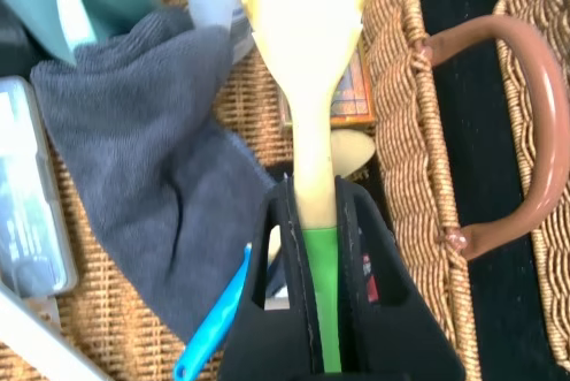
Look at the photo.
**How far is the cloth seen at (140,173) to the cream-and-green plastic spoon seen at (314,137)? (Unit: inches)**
3.8 in

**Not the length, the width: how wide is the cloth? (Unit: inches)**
3.6 in

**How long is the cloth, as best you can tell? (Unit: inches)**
5.0 in

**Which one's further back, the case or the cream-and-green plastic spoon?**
the case

